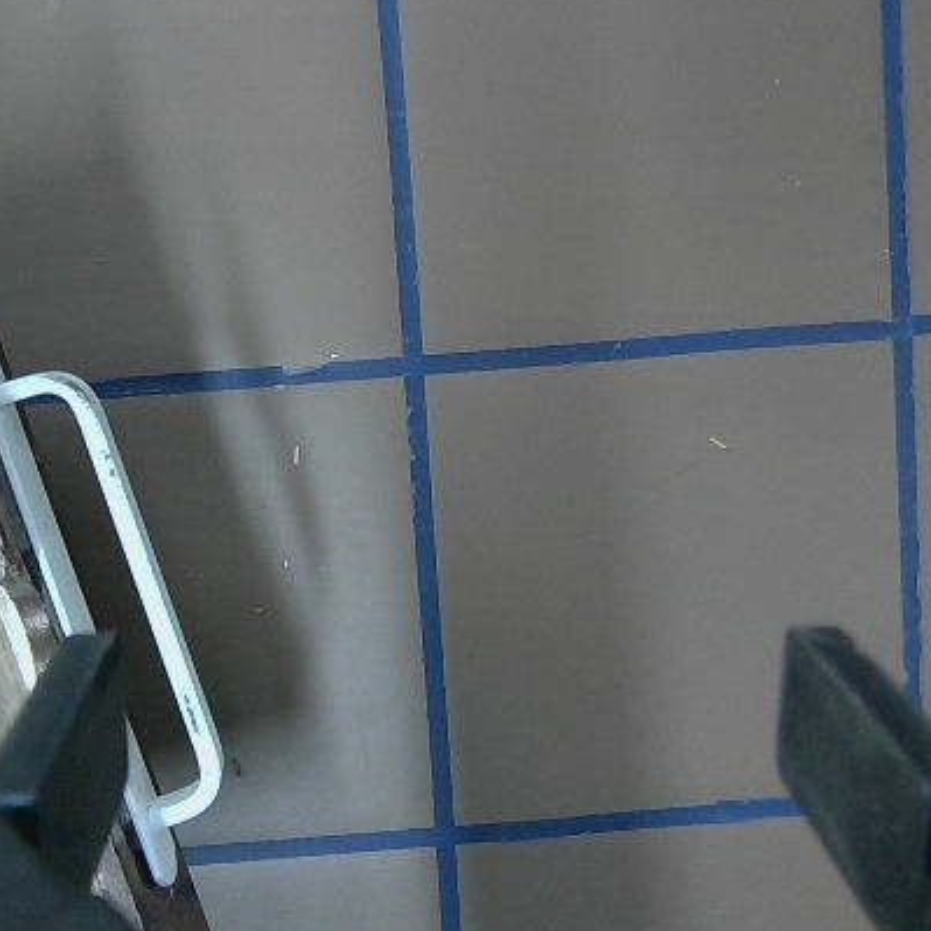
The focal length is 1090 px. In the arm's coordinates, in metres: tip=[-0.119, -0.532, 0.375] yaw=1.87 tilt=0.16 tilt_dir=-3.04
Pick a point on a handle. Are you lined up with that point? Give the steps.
Handle: at (152, 815)
Going straight down, the gripper lands at: (389, 437)
Gap right in the picture ≈ -0.089 m
Gap up in the picture ≈ -0.121 m
Picture right, in the arm's axes = (cos(yaw), sin(yaw)) = (cos(1.87), sin(1.87)) = (-0.295, 0.956)
Picture up, in the arm's axes = (-sin(yaw), cos(yaw)) = (-0.956, -0.295)
Move = gap right · picture right + gap up · picture up = -0.089 · (-0.295, 0.956) + (-0.121) · (-0.956, -0.295) = (0.142, -0.049) m
New position = tip + move = (-0.119, -0.532) + (0.142, -0.049) = (0.023, -0.581) m
Distance to move = √(0.142² + (-0.049)²) = 0.150 m
Lined up (within 0.02 m)? 0.150 ≥ 0.02, so no
